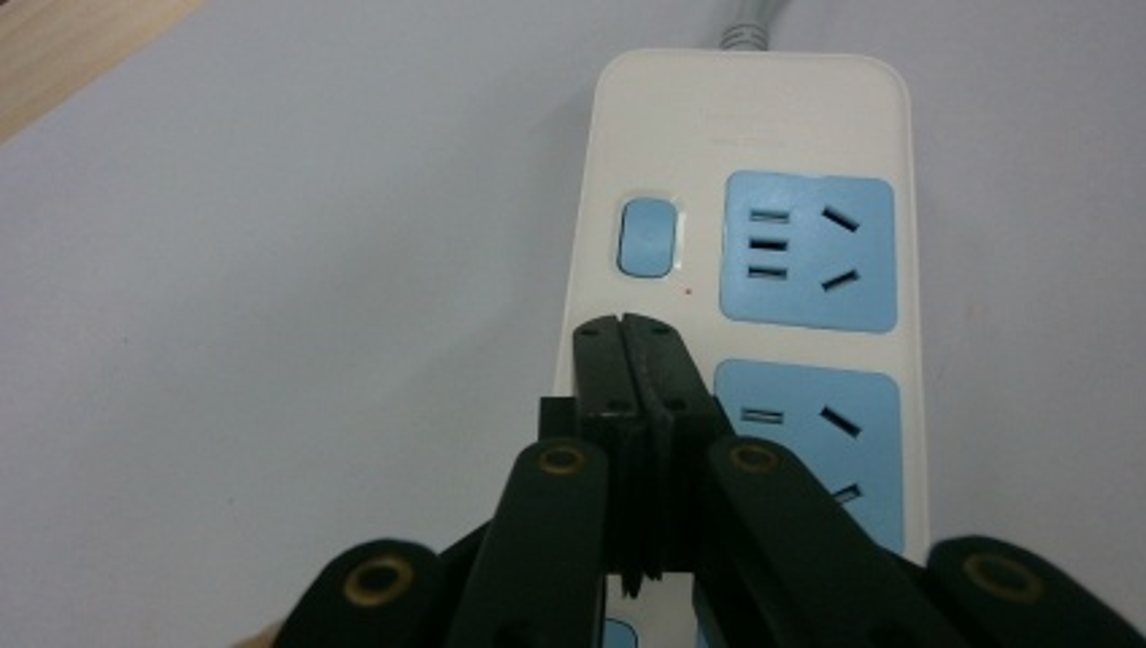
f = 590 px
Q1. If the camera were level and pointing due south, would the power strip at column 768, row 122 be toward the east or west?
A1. west

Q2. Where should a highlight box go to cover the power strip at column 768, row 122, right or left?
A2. right

